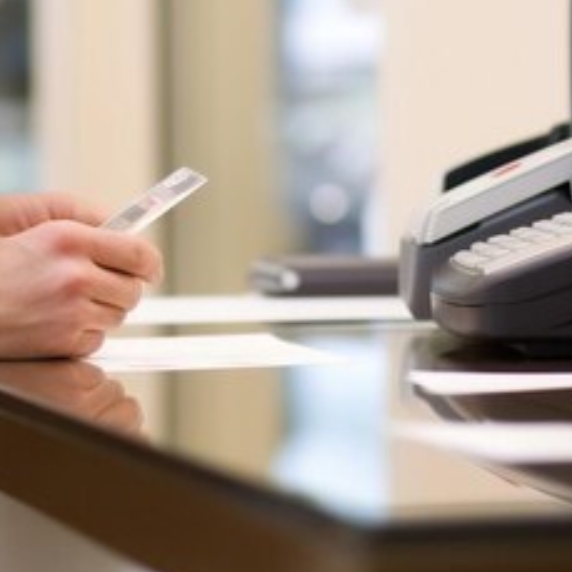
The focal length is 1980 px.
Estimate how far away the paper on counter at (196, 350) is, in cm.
144.3
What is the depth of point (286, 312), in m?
2.027
